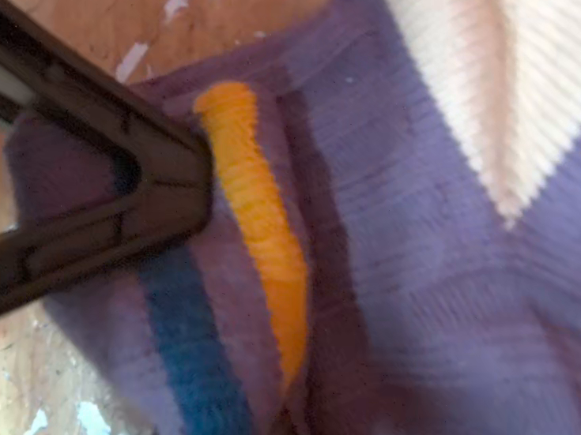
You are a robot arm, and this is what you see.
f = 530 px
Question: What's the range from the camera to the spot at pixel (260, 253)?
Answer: Approximately 9.2 centimeters.

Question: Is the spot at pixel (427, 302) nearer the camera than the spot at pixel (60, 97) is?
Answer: no

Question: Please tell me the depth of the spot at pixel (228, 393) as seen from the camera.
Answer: Roughly 8.1 centimeters.

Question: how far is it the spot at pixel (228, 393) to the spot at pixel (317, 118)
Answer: Best guess: 5.0 centimeters.

